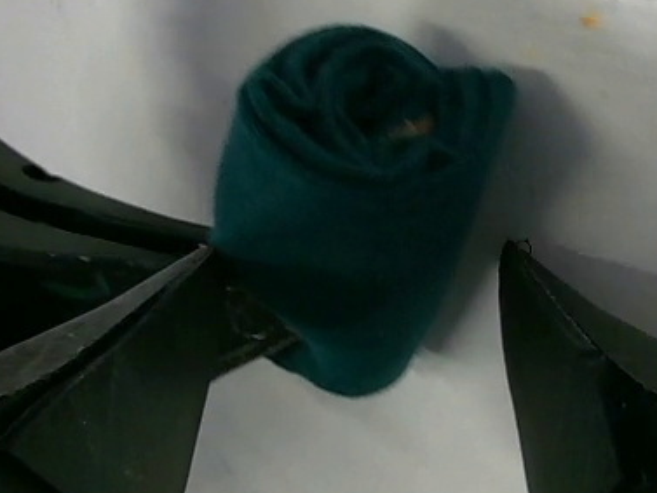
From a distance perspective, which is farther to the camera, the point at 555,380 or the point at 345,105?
the point at 345,105

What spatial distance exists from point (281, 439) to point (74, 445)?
0.187 metres

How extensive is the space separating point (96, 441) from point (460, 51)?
9.6 cm

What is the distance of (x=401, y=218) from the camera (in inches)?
5.14

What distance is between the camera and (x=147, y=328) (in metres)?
0.109

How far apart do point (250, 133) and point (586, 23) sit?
6.4cm

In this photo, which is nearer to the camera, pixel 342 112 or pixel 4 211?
pixel 342 112

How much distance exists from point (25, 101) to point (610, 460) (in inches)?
13.94

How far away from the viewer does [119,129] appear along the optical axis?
0.923 feet

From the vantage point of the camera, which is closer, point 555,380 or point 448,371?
point 555,380

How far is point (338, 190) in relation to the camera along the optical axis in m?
0.126

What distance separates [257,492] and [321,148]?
0.712 feet

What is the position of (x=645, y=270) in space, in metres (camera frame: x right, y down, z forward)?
(0.058, 0.005, 0.123)

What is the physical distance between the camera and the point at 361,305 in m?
0.145

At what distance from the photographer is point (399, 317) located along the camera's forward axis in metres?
0.149

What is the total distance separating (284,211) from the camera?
13.3cm

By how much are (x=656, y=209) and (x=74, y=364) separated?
9.5 cm

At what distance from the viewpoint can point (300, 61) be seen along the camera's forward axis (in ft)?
0.434

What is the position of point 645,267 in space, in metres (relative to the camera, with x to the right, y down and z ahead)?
(0.058, 0.004, 0.122)

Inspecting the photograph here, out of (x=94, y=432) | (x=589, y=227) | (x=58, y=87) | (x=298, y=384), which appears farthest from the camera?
(x=58, y=87)

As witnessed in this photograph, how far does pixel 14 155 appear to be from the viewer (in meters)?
0.189

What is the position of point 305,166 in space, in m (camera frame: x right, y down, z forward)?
(-0.004, -0.015, 0.126)

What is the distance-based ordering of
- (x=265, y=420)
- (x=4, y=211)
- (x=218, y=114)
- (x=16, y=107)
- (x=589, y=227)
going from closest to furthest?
(x=589, y=227) < (x=4, y=211) < (x=218, y=114) < (x=265, y=420) < (x=16, y=107)
